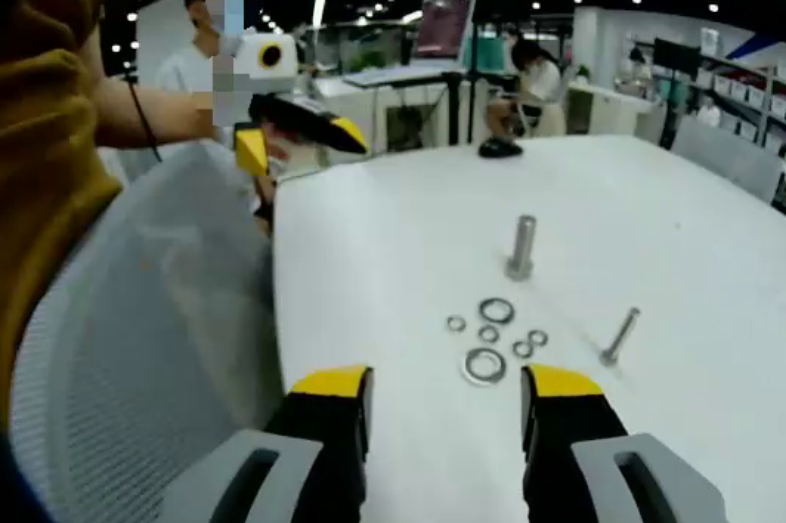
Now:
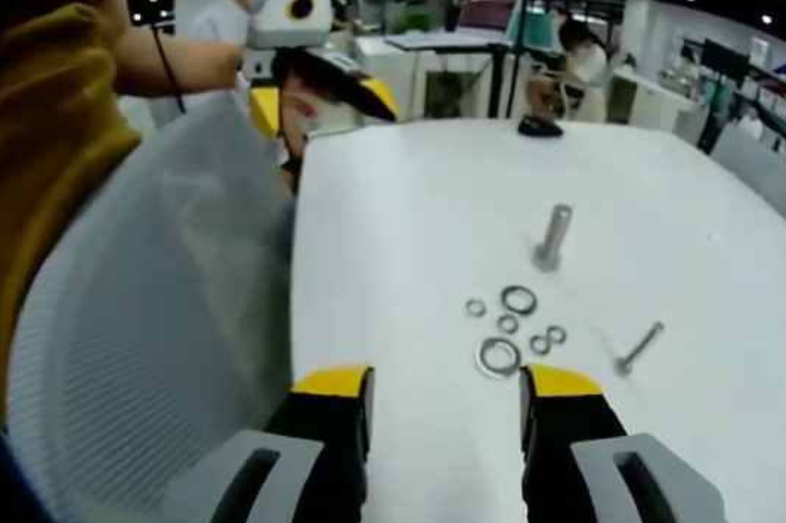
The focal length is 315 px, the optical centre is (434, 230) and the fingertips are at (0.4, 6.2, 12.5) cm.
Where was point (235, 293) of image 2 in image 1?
[222, 343]
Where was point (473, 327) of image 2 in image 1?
[455, 340]
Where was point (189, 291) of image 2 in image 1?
[177, 340]
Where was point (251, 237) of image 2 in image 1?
[232, 287]
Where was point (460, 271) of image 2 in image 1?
[437, 289]
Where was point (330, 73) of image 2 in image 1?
[300, 116]
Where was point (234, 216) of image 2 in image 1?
[213, 267]
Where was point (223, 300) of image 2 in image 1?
[211, 350]
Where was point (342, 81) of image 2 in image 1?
[313, 123]
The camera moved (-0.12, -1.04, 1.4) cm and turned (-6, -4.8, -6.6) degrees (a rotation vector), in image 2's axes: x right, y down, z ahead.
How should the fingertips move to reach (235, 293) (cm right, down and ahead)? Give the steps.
In image 1: (222, 343)
Lens distortion: too large to triangulate
Estimated depth ≈ 22.4 cm
Right of the camera ≈ -16.8 cm
Down from the camera ≈ 5.3 cm
From the fingertips = (right, down, depth) − fingertips = (-16.8, 5.3, 22.4) − (0.4, 6.2, 12.5) = (-17.2, -0.9, 9.9) cm
Between the fingers? no
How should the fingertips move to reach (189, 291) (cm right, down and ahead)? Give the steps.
In image 1: (177, 340)
Lens distortion: too large to triangulate
Estimated depth ≈ 18.0 cm
Right of the camera ≈ -18.3 cm
Down from the camera ≈ 4.6 cm
From the fingertips = (right, down, depth) − fingertips = (-18.3, 4.6, 18.0) − (0.4, 6.2, 12.5) = (-18.7, -1.6, 5.5) cm
Between the fingers? no
